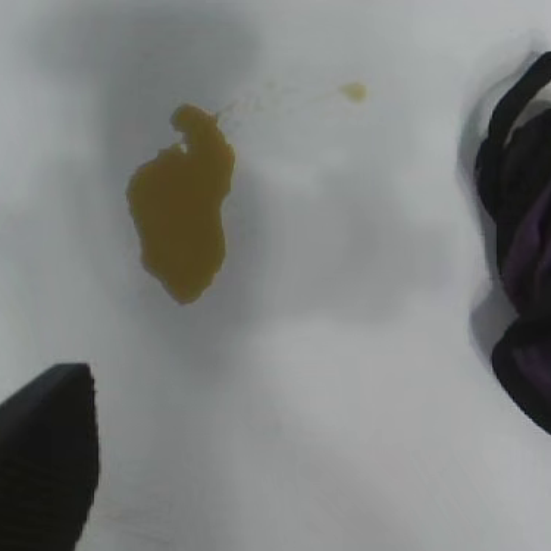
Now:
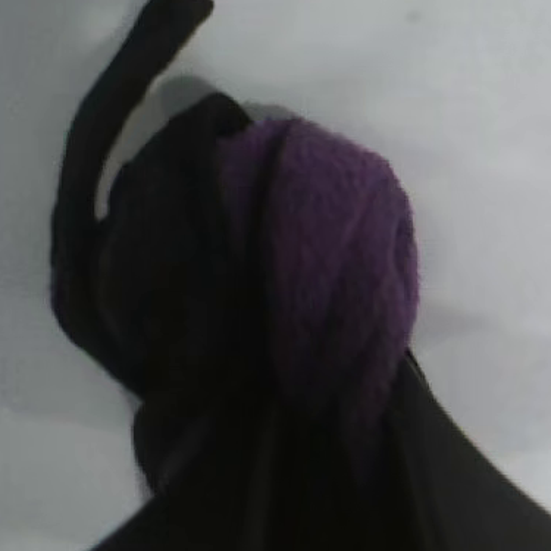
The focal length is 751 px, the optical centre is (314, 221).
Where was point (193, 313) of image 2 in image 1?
[537, 193]
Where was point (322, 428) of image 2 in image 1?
out of view
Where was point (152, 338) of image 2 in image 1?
[514, 205]
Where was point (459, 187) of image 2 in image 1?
out of view
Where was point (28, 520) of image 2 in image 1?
[430, 300]
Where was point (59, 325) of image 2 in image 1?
[463, 205]
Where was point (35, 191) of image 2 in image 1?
[460, 146]
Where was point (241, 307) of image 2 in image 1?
out of view
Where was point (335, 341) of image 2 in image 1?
out of view
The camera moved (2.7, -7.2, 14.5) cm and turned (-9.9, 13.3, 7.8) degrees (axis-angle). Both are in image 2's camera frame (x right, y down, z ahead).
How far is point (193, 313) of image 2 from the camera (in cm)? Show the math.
Match in image 1: (537, 193)
Lens distortion: small
Without the rotation = (537, 193) rotated by (9.9, -13.3, -7.8) degrees = (345, 46)
Disparity in y = 46 - 313 = -267 px
Pixels from centre = 46 - 221 = -175 px
Depth = (focal length * move down - pixels from centre * move ahead) / disparity = (751 * (-7.2) - (-175) * 14.5) / (-267) = (-5407.2 - (-2537.5)) / (-267) = -2869.7 / (-267) = 10.7 cm
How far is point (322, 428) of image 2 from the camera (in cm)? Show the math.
Match in image 1: out of view, so can't triangulate
Estimated depth ~ 9.9 cm
